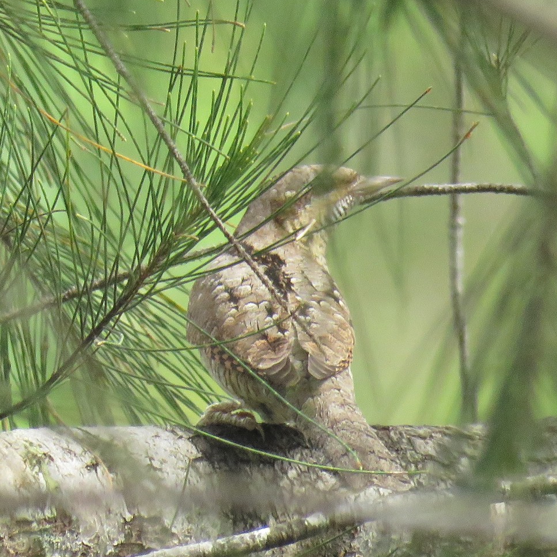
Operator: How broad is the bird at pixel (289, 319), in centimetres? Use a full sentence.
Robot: A grasp on the bird at pixel (289, 319) requires a jaw opening of about 6.8 centimetres.
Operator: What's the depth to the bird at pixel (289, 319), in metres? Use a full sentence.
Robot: Relative to the camera, the bird at pixel (289, 319) sits at a depth of 0.481 metres.
